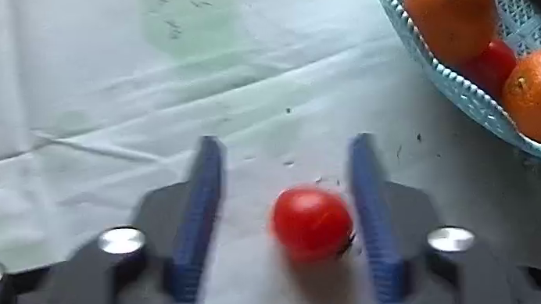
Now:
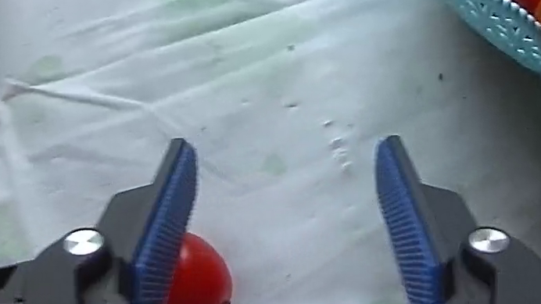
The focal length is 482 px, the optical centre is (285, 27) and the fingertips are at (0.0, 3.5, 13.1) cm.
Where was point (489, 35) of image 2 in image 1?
[462, 106]
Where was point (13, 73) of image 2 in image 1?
[41, 125]
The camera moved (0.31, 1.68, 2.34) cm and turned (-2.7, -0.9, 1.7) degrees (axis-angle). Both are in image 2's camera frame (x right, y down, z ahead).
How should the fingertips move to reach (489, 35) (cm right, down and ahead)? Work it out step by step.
Same point in image 1: (462, 106)
Lens distortion: too large to triangulate
Estimated depth ≈ 14.6 cm
Right of the camera ≈ 6.6 cm
Down from the camera ≈ 0.3 cm
From the fingertips = (right, down, depth) − fingertips = (6.6, 0.3, 14.6) − (0.0, 3.5, 13.1) = (6.6, -3.2, 1.5) cm
Between the fingers? no
